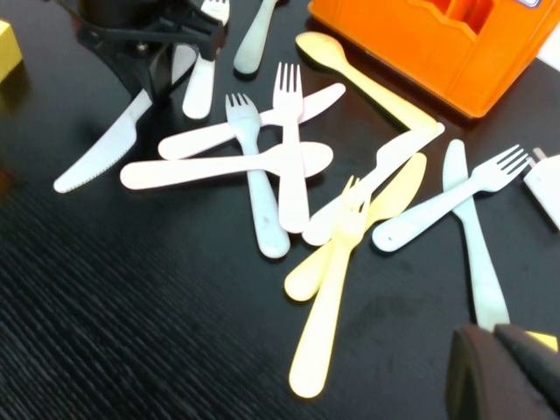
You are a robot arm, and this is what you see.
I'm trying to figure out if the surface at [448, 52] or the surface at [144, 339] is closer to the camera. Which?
the surface at [144, 339]
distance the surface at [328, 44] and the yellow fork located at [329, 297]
0.254 meters
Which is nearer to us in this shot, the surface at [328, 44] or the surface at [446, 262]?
the surface at [446, 262]
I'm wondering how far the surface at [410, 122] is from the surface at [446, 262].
0.128 meters
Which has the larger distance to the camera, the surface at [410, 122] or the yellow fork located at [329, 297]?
the surface at [410, 122]
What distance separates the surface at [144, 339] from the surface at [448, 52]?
0.322 meters
